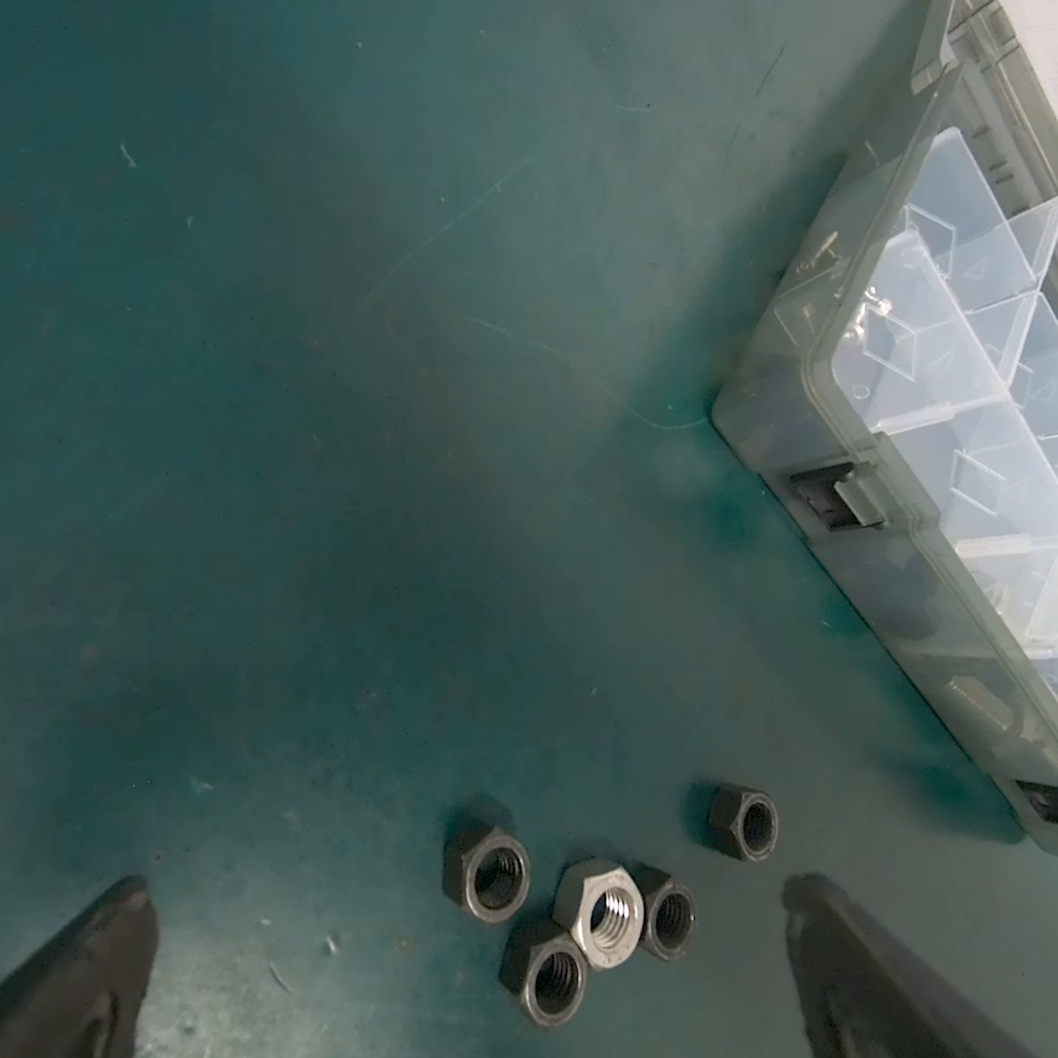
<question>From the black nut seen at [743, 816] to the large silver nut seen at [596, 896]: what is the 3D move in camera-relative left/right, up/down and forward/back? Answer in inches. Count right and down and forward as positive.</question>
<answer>-2.3, +0.2, -1.6</answer>
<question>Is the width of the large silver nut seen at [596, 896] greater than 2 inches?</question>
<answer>no</answer>
